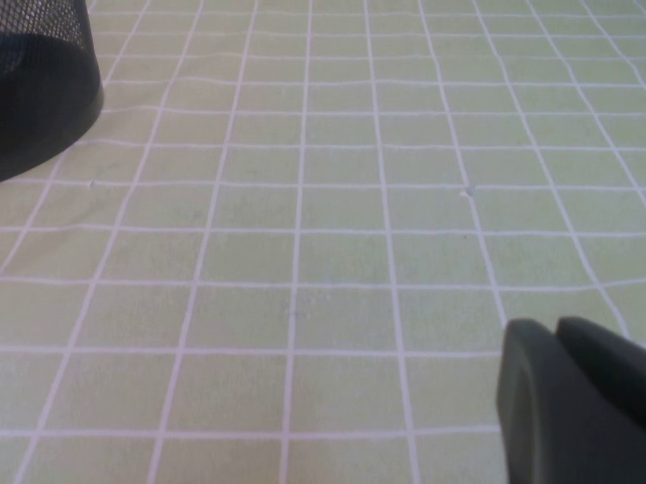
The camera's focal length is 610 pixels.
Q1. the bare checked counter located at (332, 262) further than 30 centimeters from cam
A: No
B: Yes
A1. B: Yes

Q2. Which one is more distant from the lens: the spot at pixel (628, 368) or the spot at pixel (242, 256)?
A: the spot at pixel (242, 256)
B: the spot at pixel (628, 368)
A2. A: the spot at pixel (242, 256)

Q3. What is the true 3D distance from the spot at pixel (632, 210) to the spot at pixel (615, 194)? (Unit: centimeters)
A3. 1.9 centimeters

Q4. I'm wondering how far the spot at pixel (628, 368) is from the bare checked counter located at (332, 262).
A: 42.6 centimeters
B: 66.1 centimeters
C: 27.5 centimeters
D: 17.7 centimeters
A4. C: 27.5 centimeters

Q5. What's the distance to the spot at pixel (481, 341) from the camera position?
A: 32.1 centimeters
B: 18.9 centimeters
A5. A: 32.1 centimeters

